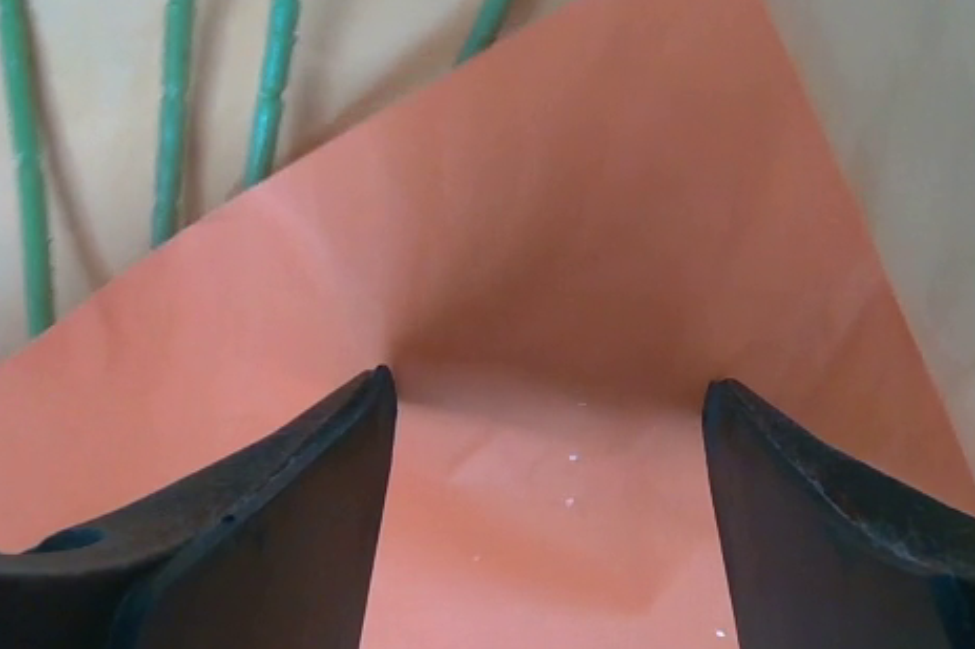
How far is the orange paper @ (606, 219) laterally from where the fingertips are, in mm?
right by 11 millimeters
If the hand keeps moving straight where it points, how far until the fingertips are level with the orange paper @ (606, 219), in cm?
~3 centimeters
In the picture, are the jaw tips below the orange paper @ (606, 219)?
yes
